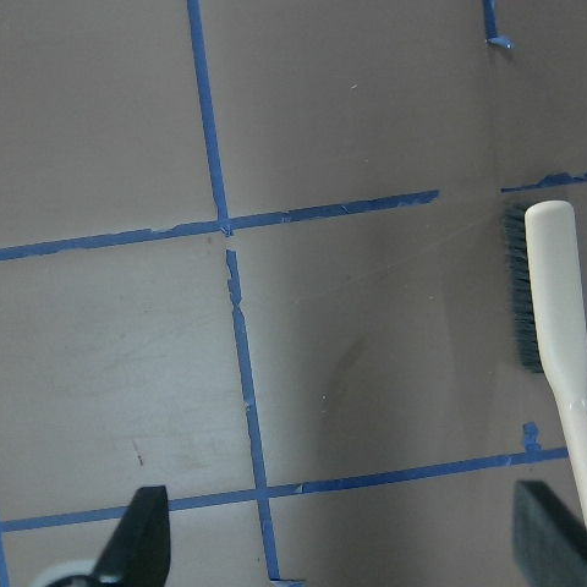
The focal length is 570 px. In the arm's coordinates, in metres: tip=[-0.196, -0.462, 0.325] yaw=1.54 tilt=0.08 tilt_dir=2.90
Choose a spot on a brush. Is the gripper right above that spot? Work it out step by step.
Brush: pixel (541, 229)
Going straight down, the gripper lands at: (304, 349)
Error right in the image ≈ 0.182 m
Error up in the image ≈ 0.095 m
Image right, in the arm's axes = (cos(yaw), sin(yaw)) = (cos(1.54), sin(1.54)) = (0.031, 1.000)
Image up, in the arm's axes = (-sin(yaw), cos(yaw)) = (-1.000, 0.031)
Move = error right × image right + error up × image up = 0.182 × (0.031, 1.000) + 0.095 × (-1.000, 0.031) = (-0.089, 0.185) m
Target = tip + move = (-0.196, -0.462) + (-0.089, 0.185) = (-0.285, -0.277) m
Distance to move = √((-0.089)² + 0.185²) = 0.205 m
Lined up (within 0.02 m)? 0.205 ≥ 0.02, so no
